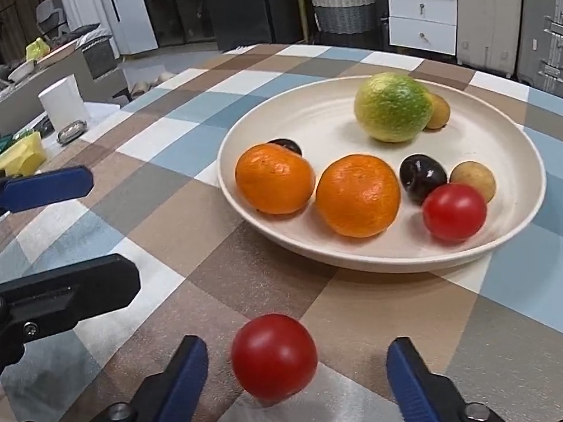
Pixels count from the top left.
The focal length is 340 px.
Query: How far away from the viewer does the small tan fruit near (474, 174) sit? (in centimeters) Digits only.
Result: 15.7
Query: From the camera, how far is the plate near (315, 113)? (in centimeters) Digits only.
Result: 25.1
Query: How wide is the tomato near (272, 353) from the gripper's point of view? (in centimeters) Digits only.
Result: 2.9
